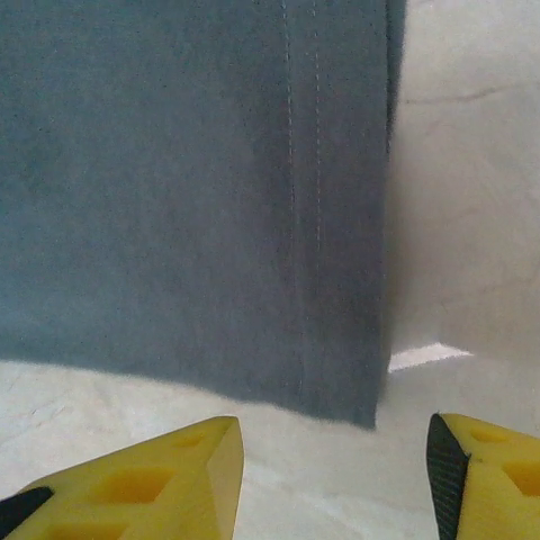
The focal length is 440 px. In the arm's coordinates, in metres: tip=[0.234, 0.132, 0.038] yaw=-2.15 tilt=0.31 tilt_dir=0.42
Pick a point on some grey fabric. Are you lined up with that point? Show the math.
Grey fabric: pixel (179, 156)
Where the gripper would land: (363, 367)
Gap right in the picture ≈ -0.048 m
Gap up in the picture ≈ 0.057 m
Picture right, in the arm's axes = (cos(yaw), sin(yaw)) = (cos(-2.15), sin(-2.15)) = (-0.547, -0.837)
Picture up, in the arm's axes = (-sin(yaw), cos(yaw)) = (0.837, -0.547)
Move = gap right × picture right + gap up × picture up = -0.048 × (-0.547, -0.837) + 0.057 × (0.837, -0.547) = (0.074, 0.009) m
Goal = tip + move = (0.234, 0.132) + (0.074, 0.009) = (0.308, 0.141) m
Length of the move = √(0.074² + 0.009²) = 0.075 m
Lined up (within 0.02 m)? 0.075 ≥ 0.02, so no
